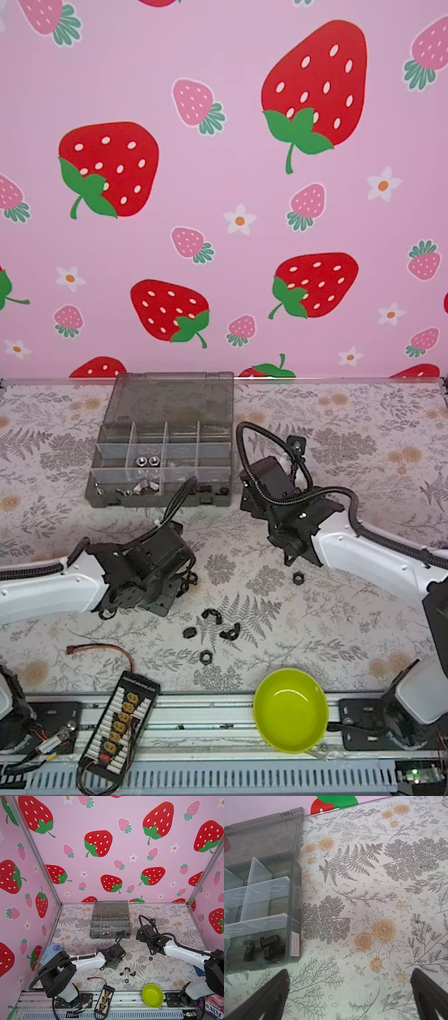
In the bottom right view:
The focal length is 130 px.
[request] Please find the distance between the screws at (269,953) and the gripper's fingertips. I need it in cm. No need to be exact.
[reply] 18
